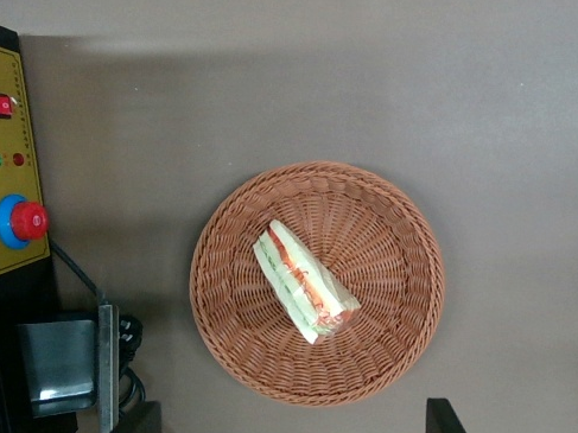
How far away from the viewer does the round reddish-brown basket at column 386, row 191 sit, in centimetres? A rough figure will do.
Approximately 52 cm

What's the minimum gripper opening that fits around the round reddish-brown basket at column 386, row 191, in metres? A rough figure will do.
Approximately 0.29 m

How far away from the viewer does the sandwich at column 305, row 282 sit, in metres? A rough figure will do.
Approximately 0.49 m

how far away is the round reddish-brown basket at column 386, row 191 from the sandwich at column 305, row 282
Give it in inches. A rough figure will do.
Approximately 5 in

